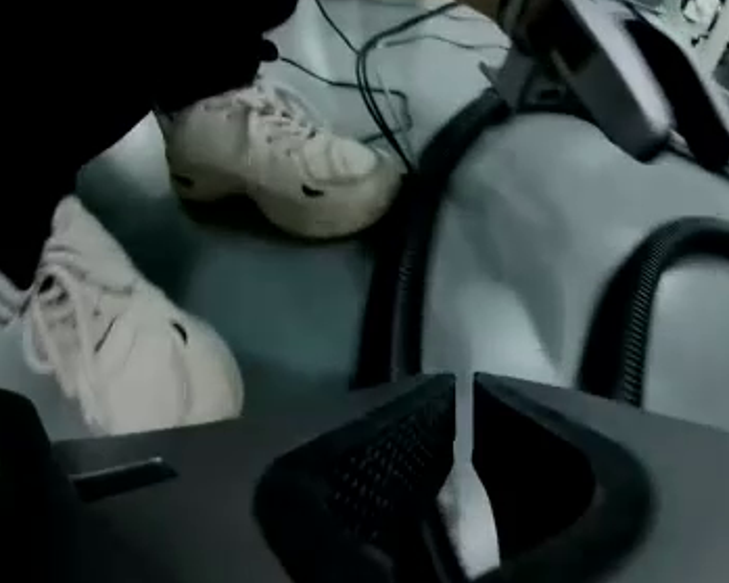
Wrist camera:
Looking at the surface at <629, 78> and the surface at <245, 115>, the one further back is the surface at <245, 115>.
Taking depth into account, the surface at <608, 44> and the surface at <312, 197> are 226 mm apart.
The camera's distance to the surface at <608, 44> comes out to 86 mm.
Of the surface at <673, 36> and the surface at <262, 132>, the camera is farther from the surface at <262, 132>.
